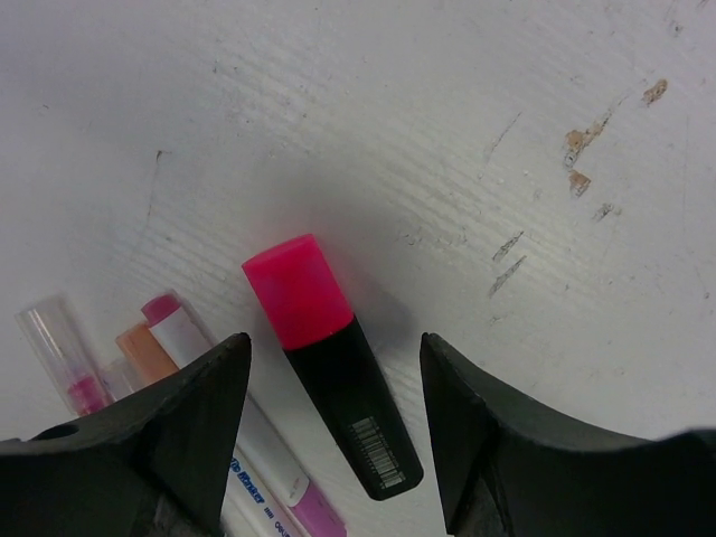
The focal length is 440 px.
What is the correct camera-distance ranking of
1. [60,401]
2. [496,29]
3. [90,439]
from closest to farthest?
[90,439], [496,29], [60,401]

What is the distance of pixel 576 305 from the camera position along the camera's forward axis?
6.39 inches

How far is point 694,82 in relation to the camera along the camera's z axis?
0.476 feet

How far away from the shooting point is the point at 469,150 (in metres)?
0.15

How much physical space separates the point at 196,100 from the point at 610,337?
6.72 inches

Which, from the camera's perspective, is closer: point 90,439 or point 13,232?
point 90,439

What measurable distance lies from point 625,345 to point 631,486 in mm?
144

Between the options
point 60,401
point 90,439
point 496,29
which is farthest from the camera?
point 60,401

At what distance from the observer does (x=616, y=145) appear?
0.15m

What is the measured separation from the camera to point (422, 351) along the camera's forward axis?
0.508 ft

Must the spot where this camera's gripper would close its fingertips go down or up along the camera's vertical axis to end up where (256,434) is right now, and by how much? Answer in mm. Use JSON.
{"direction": "down", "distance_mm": 36}

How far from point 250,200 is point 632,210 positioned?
13.5cm

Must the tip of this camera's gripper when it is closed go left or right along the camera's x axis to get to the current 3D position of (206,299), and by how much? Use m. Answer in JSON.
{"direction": "left", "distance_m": 0.048}

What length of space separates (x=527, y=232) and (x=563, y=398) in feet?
0.23

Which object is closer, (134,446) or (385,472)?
(134,446)

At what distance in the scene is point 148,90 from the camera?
13.8 centimetres

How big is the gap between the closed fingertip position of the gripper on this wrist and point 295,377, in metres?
0.03

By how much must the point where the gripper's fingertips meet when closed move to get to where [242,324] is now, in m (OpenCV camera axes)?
(-0.036, -0.005, 0.009)

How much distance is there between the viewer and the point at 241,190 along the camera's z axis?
0.15m

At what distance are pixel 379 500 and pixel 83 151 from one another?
6.39 inches

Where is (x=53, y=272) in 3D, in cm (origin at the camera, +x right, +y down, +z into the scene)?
(-10.8, 0.0, 15.0)

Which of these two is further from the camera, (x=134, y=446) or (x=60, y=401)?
(x=60, y=401)

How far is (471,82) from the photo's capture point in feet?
0.47

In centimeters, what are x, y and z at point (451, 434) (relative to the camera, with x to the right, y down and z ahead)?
(2.1, 4.0, 10.7)

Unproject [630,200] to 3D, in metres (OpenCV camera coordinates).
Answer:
(0.094, -0.025, 0.154)

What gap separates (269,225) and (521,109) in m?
0.09

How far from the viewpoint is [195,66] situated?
13.7 cm
